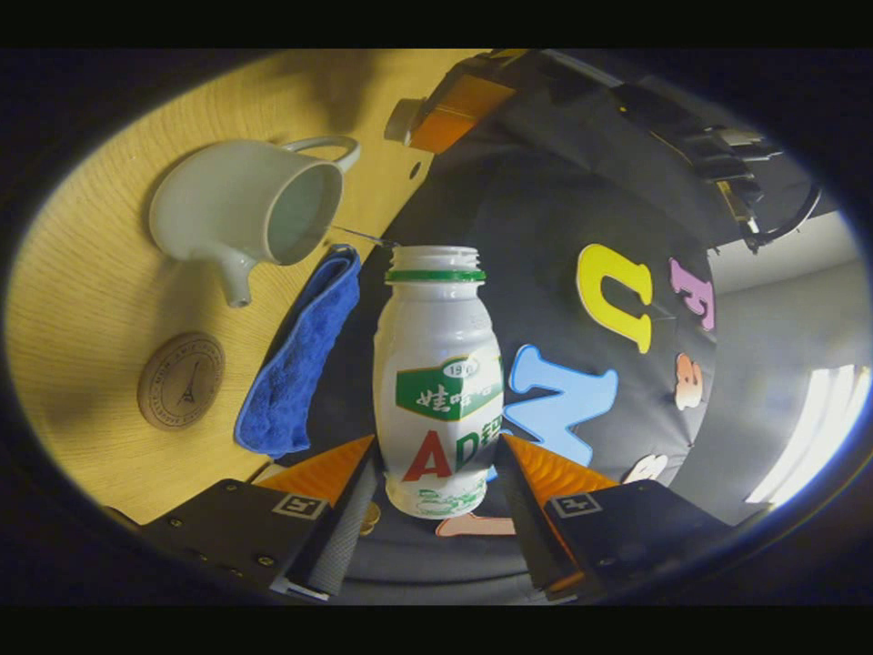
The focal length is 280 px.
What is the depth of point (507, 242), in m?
0.464
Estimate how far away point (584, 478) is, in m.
0.084
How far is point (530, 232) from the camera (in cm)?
45.9
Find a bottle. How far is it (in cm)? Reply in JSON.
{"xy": [436, 347], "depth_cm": 10.0}
